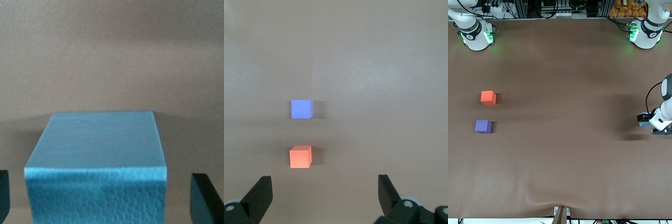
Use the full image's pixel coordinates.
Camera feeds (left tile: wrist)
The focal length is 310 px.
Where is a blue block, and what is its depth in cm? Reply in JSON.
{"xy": [97, 198], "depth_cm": 12.5}
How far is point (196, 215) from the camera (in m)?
0.138
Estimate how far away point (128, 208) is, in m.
0.126
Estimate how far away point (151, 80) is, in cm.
17.9
